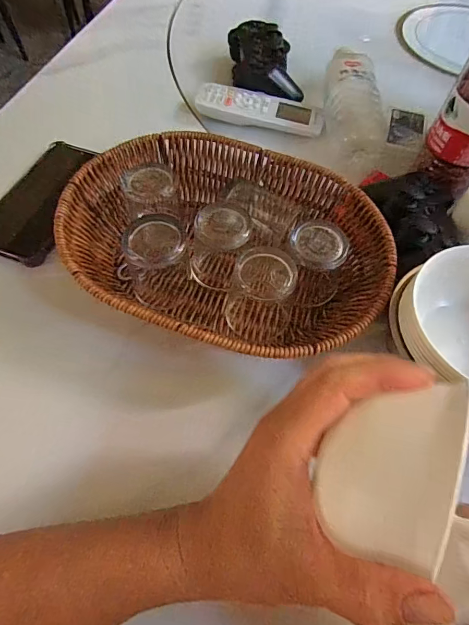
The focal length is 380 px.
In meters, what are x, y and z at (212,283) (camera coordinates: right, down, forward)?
(-0.020, -0.026, 0.348)

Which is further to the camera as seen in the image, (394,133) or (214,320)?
(394,133)

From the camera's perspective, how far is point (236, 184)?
375mm

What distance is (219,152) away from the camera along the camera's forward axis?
370 mm

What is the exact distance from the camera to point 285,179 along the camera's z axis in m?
0.364

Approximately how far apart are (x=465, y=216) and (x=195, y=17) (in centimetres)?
57.9

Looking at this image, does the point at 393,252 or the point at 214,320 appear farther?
the point at 214,320

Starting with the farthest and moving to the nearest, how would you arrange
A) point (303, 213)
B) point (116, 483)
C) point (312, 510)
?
point (303, 213)
point (116, 483)
point (312, 510)

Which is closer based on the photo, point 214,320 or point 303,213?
point 214,320

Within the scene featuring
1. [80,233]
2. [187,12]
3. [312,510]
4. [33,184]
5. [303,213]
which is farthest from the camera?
[187,12]

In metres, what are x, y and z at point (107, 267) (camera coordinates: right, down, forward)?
(-0.115, -0.041, 0.344)

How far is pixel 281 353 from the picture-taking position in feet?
0.847

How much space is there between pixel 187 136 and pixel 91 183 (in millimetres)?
102

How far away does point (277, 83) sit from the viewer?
486 millimetres

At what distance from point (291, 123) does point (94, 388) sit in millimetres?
385

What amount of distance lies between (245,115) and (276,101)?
0.050m

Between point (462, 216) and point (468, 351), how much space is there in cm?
13.9

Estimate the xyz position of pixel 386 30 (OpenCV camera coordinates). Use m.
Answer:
(0.274, -0.508, 0.679)

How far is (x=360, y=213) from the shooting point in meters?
0.334

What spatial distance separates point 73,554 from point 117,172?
0.301m

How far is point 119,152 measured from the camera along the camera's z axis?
34.9 cm

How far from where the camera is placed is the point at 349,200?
342 millimetres

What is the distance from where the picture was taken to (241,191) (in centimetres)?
37.7
